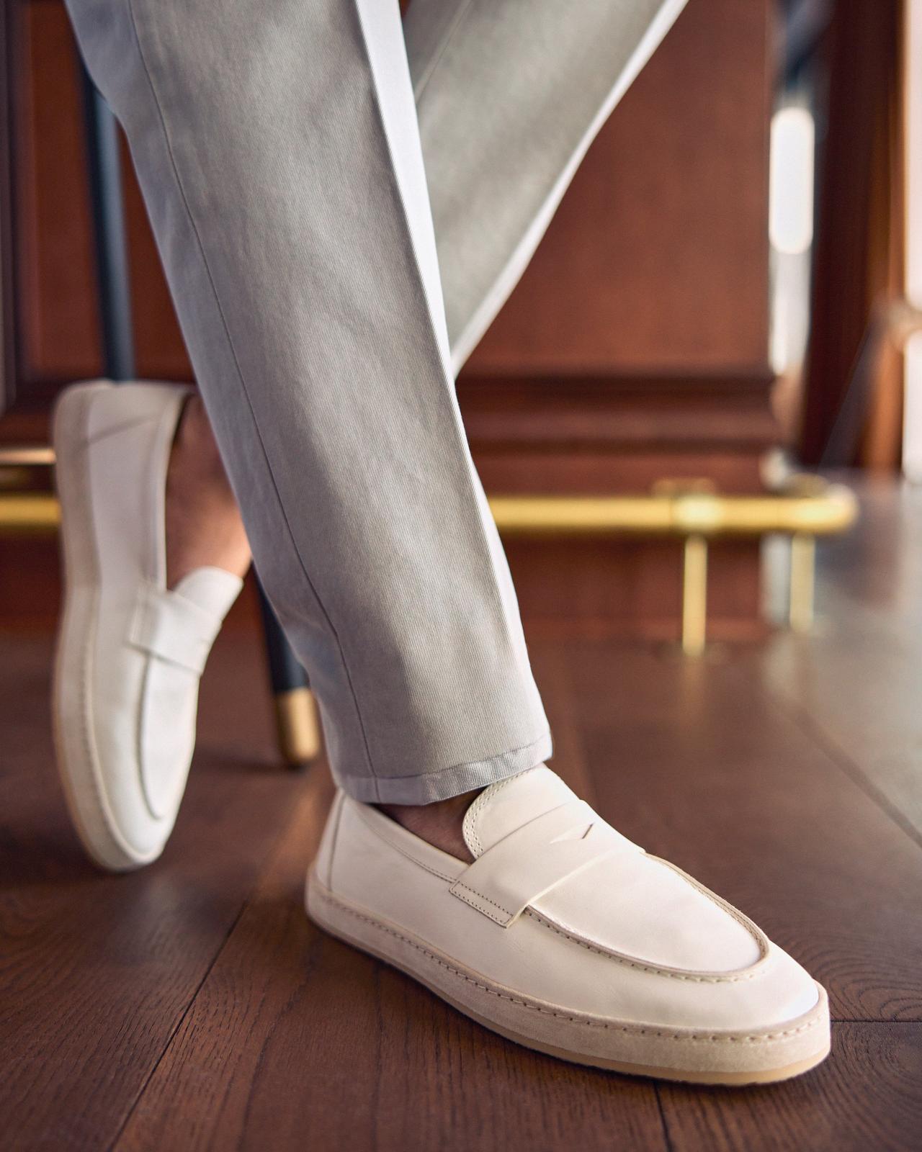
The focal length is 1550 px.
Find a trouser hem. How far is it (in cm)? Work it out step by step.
Position in the image: (447, 777)
Edges: (353, 798), (549, 754)
Apparent size = √((549 - 353)² + (798 - 754)²) = 201 px
True size ≈ 9.7 cm
Depth = focal length · true size / apparent size = 1550 · 9.7 / 201 = 74.8 cm
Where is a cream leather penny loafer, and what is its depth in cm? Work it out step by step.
Position in the image: (570, 942)
Edges: (320, 844), (827, 1038)
Apparent size = √((827 - 320)² + (1038 - 844)²) = 543 px
True size ≈ 25.5 cm
Depth = focal length · true size / apparent size = 1550 · 25.5 / 543 = 72.8 cm
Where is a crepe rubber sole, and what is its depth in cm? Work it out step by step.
Position in the image: (573, 1027)
Edges: (310, 916), (817, 1063)
Apparent size = √((817 - 310)² + (1063 - 916)²) = 528 px
True size ≈ 24.0 cm
Depth = focal length · true size / apparent size = 1550 · 24.0 / 528 = 70.5 cm
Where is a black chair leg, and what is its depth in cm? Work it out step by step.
Position in the image: (124, 369)
Edges: (83, 75), (302, 760)
Apparent size = √((302 - 83)² + (760 - 75)²) = 719 px
True size ≈ 54.9 cm
Depth = focal length · true size / apparent size = 1550 · 54.9 / 719 = 118.4 cm
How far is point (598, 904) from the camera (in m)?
0.727
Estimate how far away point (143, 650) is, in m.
0.915
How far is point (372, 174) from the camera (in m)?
0.729
